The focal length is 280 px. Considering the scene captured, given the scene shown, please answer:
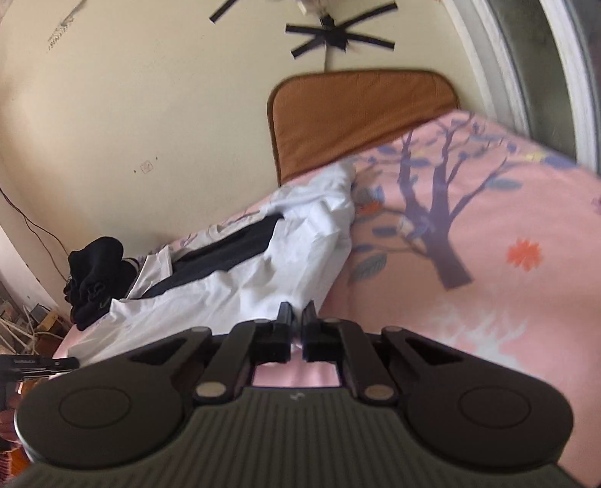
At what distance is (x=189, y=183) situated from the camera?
58.9 cm

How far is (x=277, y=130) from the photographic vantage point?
0.510 metres

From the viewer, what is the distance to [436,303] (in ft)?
0.600

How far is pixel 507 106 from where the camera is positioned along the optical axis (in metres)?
0.401

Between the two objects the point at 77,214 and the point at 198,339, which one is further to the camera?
the point at 77,214

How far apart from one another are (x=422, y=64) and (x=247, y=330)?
55.4 centimetres

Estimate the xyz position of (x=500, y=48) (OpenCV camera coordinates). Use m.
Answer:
(0.363, -0.349, 0.321)

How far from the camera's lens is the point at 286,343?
0.091 meters

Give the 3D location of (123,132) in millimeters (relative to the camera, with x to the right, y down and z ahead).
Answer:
(-404, -256, 523)

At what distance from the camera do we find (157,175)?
58.2 centimetres

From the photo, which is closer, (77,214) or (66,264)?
(77,214)

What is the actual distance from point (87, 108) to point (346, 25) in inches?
23.93

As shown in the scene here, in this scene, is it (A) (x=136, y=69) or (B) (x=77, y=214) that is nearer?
(A) (x=136, y=69)

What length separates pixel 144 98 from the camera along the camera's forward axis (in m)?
0.483

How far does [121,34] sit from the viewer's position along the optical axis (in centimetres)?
39.5

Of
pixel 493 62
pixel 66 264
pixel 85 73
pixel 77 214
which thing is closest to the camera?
pixel 493 62

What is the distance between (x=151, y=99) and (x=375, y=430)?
0.646m

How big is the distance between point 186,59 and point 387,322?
22.24 inches

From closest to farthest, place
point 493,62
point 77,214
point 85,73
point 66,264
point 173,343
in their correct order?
point 173,343 → point 493,62 → point 85,73 → point 77,214 → point 66,264

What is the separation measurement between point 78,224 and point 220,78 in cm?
61.7

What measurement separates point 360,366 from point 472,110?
1.955ft

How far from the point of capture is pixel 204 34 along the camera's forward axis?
41.4 cm

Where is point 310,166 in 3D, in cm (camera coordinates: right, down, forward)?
(2.0, -15.0, 53.7)
